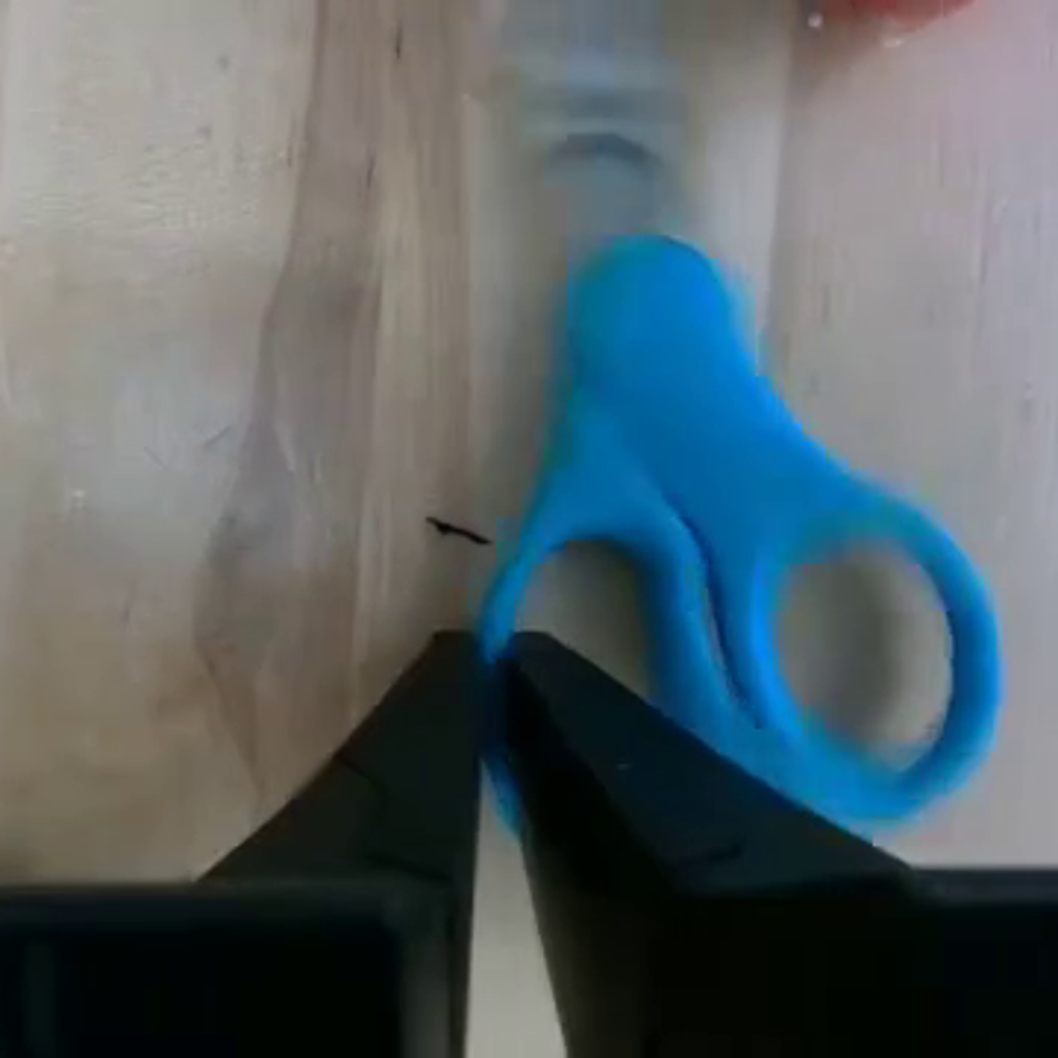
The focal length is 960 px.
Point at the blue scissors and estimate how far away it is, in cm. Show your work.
Pixel: (750, 559)
Edge pixels: (550, 436), (1001, 643)
Apparent size = √((1001 − 550)² + (643 − 436)²) = 496 px
Real size ≈ 5.0 cm
Distance = focal length × real size ÷ apparent size = 960 × 5.0 ÷ 496 = 9.7 cm
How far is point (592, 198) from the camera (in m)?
0.095
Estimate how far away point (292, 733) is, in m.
0.099
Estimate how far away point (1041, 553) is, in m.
0.099
